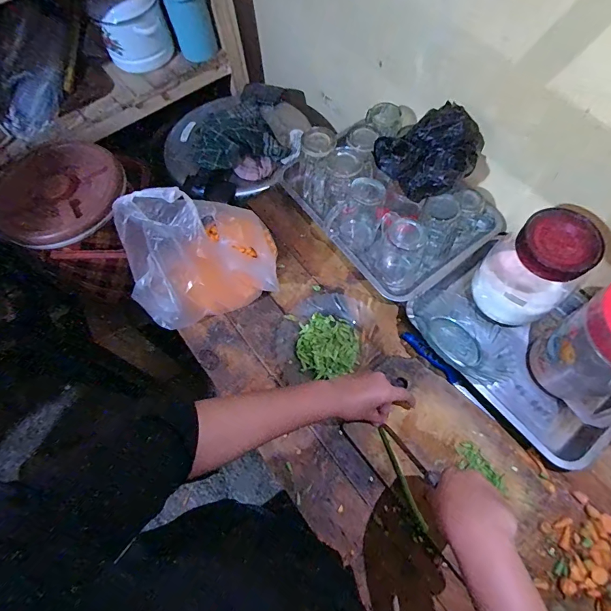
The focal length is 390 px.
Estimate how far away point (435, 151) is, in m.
0.63
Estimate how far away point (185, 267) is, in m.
0.56
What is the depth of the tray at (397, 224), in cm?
74.4
